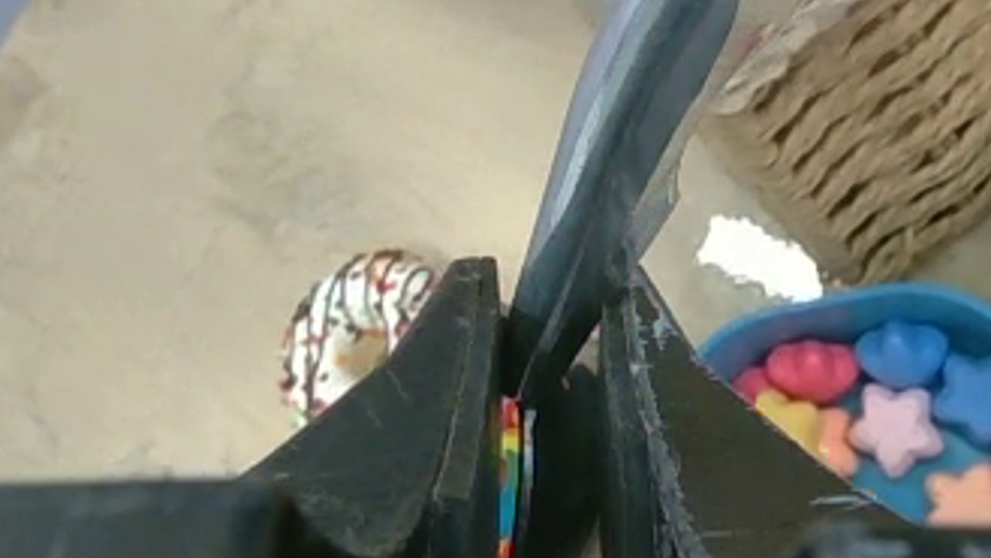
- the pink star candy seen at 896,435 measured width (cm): 2.2
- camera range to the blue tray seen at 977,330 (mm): 293
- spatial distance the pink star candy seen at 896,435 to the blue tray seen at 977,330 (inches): 1.4
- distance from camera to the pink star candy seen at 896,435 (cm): 30.2
